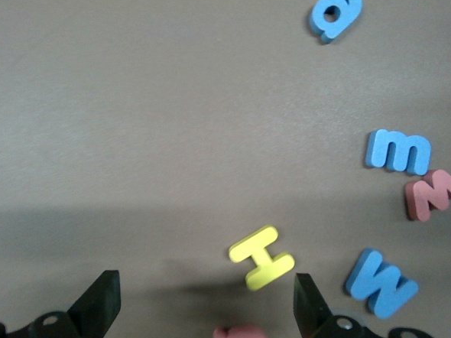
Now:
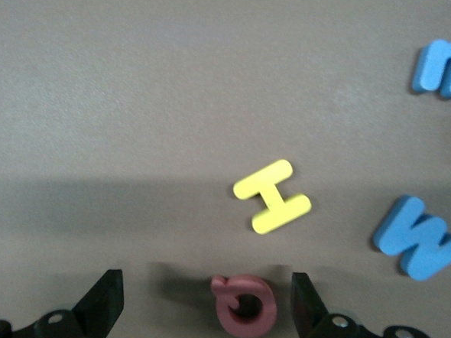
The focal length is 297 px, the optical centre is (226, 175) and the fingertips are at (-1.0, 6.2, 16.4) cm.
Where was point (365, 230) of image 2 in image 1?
[338, 280]
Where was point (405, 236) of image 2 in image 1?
[370, 283]
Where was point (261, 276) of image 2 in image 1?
[256, 325]
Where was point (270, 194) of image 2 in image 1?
[260, 256]
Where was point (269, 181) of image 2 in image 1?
[259, 245]
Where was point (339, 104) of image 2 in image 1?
[310, 177]
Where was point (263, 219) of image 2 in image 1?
[255, 277]
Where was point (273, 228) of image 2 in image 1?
[264, 284]
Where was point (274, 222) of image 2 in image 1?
[264, 279]
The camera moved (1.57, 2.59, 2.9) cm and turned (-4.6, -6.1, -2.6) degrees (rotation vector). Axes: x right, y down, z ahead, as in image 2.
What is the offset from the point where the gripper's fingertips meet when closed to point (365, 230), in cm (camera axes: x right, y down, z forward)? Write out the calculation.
Same point in image 1: (338, 280)
Lens distortion: small
Corrected for the turn = (338, 280) rotated by (4.6, 6.1, 2.6) degrees = (368, 264)
Shift in y = 264 - 230 = 34 px
Pixels from centre = 264 - 175 = 89 px
Depth = (focal length · move down - pixels from centre · move ahead) / shift = (297 · 2.59 - 89 · 2.9) / 34 = (769.23 - 258.1) / 34 = 511.13 / 34 = 15.0 cm
Right of the camera = (x - centre x) · depth / focal length = (365 - 226) · 15.0 / 297 = 7.0 cm
Down from the camera = (y - centre y) · depth / focal length = (230 - 175) · 15.0 / 297 = 2.8 cm
From the fingertips = (right, down, depth) - fingertips = (7.0, 2.8, 15.0) - (-1.0, 6.2, 16.4) = (8.0, -3.4, -1.4) cm
Between the fingers? no
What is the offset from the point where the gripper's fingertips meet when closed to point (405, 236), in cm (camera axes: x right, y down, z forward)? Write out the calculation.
Same point in image 1: (370, 283)
Lens distortion: small
Corrected for the turn = (370, 283) rotated by (4.6, 6.1, 2.6) degrees = (402, 269)
Shift in y = 269 - 236 = 33 px
Pixels from centre = 269 - 175 = 94 px
Depth = (focal length · move down - pixels from centre · move ahead) / shift = (297 · 2.59 - 94 · 2.9) / 33 = (769.23 - 272.6) / 33 = 496.63 / 33 = 15.0 cm
Right of the camera = (x - centre x) · depth / focal length = (405 - 226) · 15.0 / 297 = 9.0 cm
Down from the camera = (y - centre y) · depth / focal length = (236 - 175) · 15.0 / 297 = 3.1 cm
From the fingertips = (right, down, depth) - fingertips = (9.0, 3.1, 15.0) - (-1.0, 6.2, 16.4) = (10.0, -3.1, -1.4) cm
Between the fingers? no
